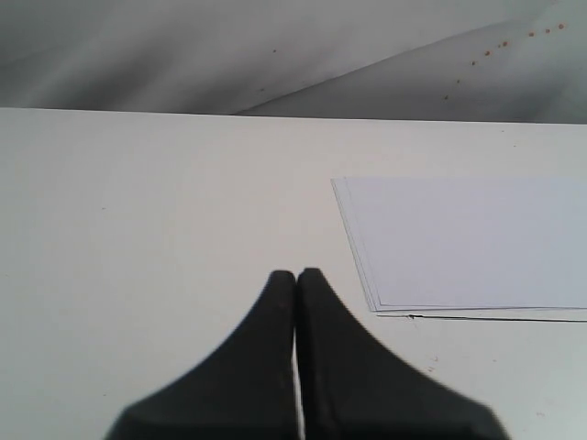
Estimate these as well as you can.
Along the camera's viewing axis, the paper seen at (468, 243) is 17.8 in out.
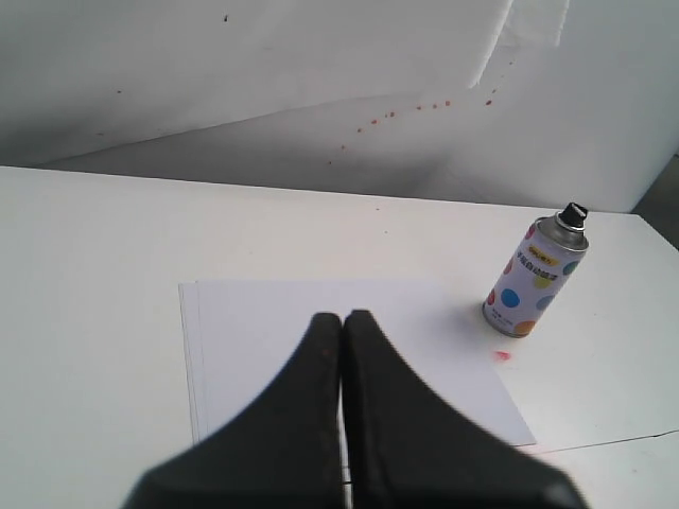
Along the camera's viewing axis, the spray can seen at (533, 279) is 22.1 in out.
